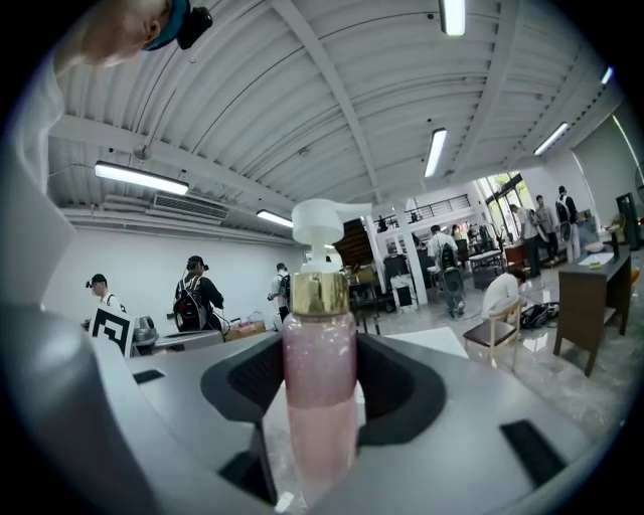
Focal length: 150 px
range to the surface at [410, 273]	364 cm
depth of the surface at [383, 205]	365 cm
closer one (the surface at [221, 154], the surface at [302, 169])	the surface at [221, 154]
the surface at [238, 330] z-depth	216 cm
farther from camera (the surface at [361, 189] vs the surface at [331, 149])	the surface at [361, 189]
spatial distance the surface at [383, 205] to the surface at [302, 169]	239 cm
